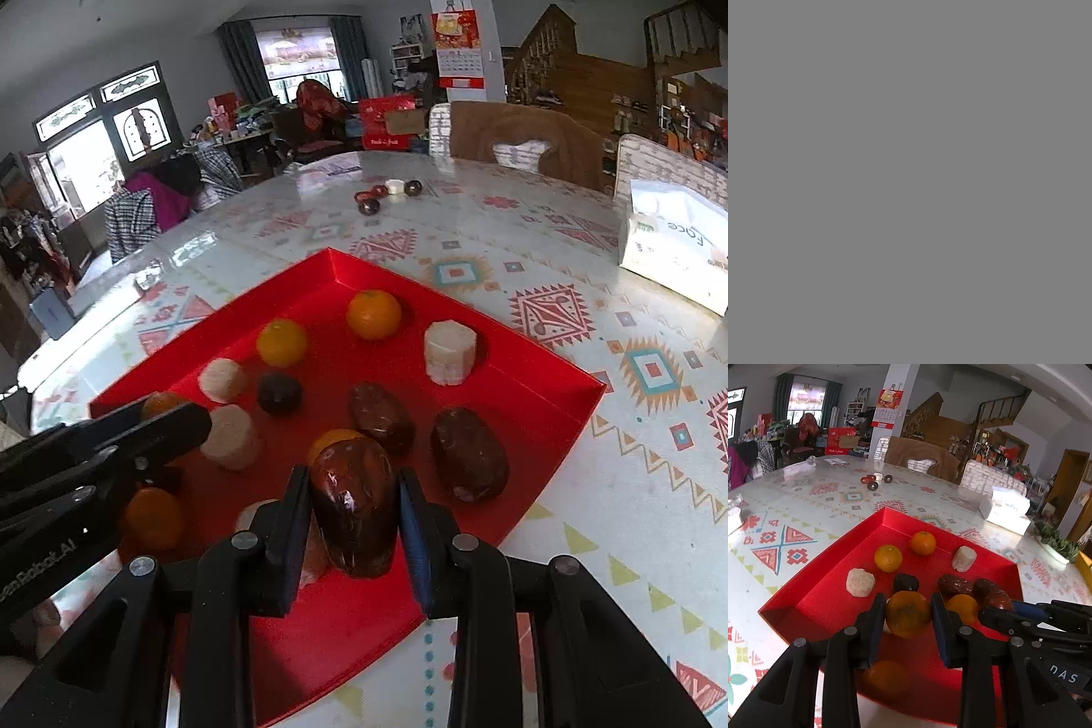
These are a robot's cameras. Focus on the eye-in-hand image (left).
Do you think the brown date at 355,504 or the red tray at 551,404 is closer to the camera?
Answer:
the brown date
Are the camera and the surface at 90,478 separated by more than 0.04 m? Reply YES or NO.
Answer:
YES
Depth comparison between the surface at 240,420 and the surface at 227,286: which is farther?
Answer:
the surface at 227,286
